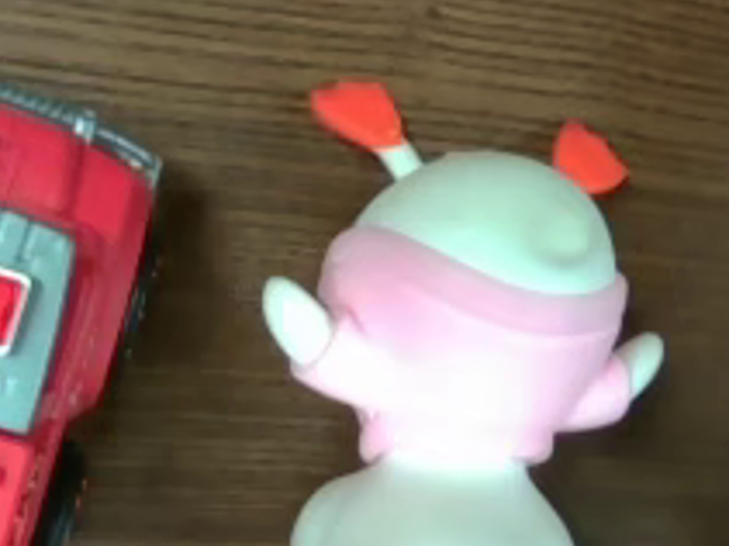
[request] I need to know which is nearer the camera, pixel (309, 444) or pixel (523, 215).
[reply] Pixel (523, 215).
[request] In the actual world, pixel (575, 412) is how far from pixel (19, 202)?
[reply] 10.2 cm or so.
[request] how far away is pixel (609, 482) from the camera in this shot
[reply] Depth: 24.0 cm.
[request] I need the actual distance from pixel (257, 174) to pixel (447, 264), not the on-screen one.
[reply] Best guess: 5.2 cm.
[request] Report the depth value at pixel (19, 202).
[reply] It's about 16.3 cm away.
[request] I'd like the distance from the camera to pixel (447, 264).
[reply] 18.7 cm or so.
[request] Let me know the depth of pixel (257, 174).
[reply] Estimated at 22.2 cm.
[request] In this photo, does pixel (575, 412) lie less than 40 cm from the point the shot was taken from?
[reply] Yes.
